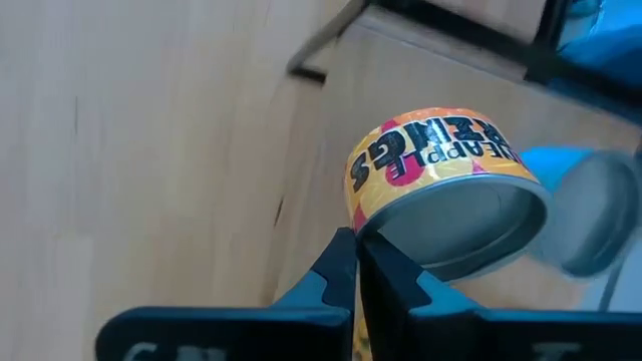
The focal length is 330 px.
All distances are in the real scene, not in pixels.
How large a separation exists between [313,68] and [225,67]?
0.074m

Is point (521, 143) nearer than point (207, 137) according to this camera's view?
Yes

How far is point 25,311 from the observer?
10.25 inches

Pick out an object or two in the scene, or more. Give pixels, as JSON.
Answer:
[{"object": "orange-and-yellow can", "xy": [441, 196]}]

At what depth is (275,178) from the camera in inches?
11.59

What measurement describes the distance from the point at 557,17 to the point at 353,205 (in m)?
0.375

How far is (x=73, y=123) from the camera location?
0.244 m

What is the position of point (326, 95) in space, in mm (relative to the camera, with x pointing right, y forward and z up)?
(1, 145, 39)

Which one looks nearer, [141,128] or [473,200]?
[473,200]

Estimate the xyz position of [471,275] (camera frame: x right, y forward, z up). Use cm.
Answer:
(5.9, 12.8, -3.6)

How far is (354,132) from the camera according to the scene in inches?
5.90

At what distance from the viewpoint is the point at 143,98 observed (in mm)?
254

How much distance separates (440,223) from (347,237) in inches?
1.85

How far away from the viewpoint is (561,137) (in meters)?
0.183

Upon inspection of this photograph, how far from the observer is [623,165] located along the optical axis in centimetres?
15.3

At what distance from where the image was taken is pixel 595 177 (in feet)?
0.504

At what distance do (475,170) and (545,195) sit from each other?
27 mm

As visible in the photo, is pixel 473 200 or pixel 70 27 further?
pixel 70 27
